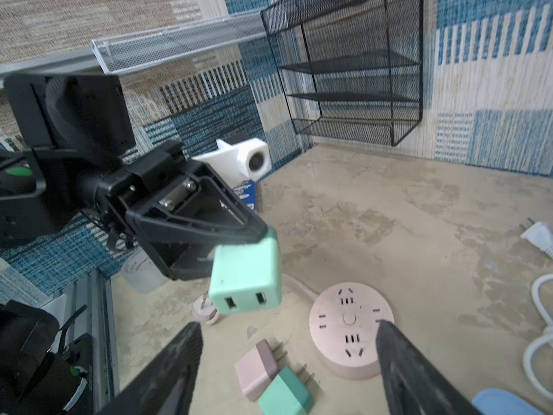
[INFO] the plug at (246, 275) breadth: 4.1 cm
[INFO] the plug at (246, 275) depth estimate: 13.6 cm
